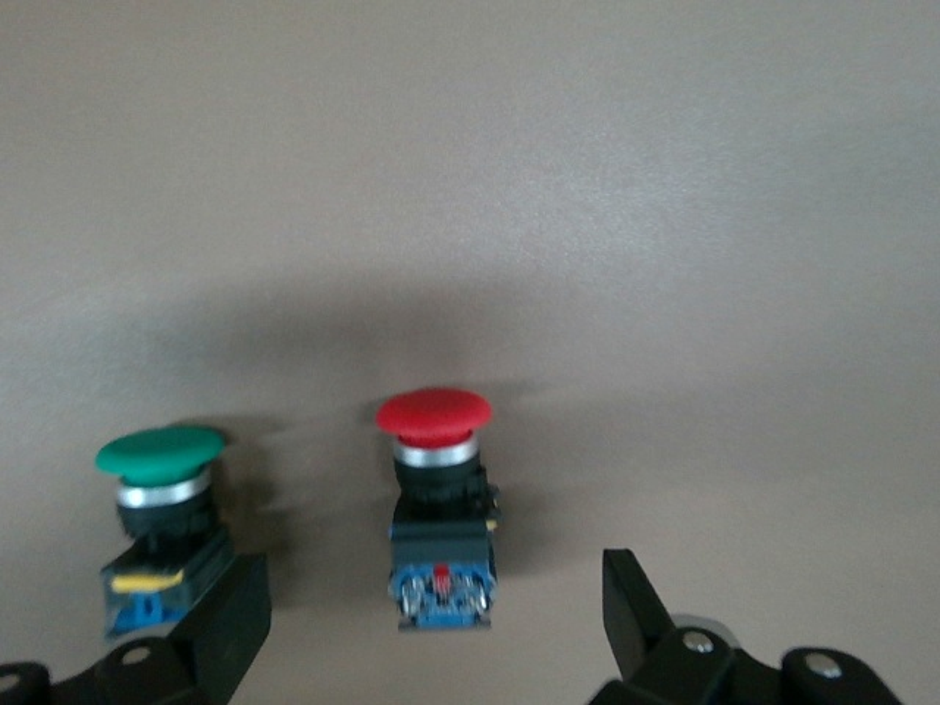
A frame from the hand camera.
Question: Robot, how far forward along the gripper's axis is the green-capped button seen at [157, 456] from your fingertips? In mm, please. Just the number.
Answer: 27

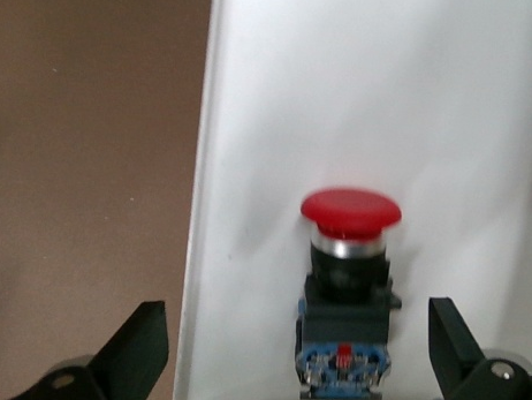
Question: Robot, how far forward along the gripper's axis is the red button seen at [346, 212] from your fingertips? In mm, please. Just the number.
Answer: 20

